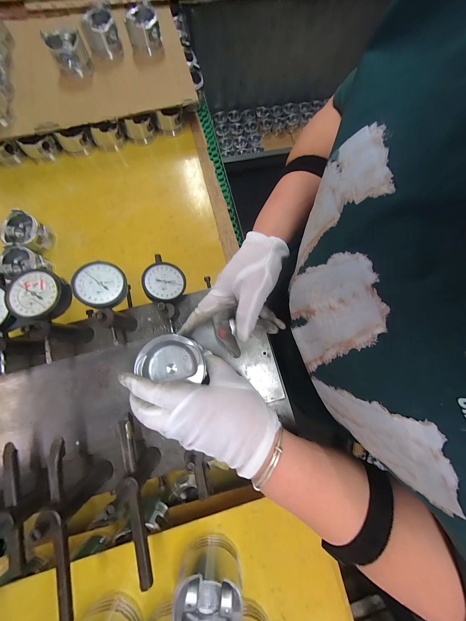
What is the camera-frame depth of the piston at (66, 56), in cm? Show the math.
Opposite edges: (57, 29), (82, 79)
Actual span across the view ≈ 11.8 cm
Apparent span = √((82 - 57)² + (79 - 29)²) = 56 px
Focal length ≈ 210 px
Distance = focal length · actual span / apparent span = 210 · 11.8 / 56 = 44.2 cm
